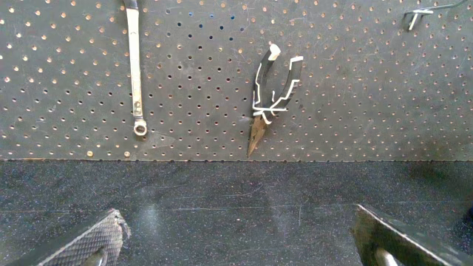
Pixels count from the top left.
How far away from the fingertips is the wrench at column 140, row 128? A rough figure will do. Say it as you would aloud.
Two hundred eighty-five millimetres
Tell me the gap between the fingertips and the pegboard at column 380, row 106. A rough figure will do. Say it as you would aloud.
Three hundred seventy-three millimetres
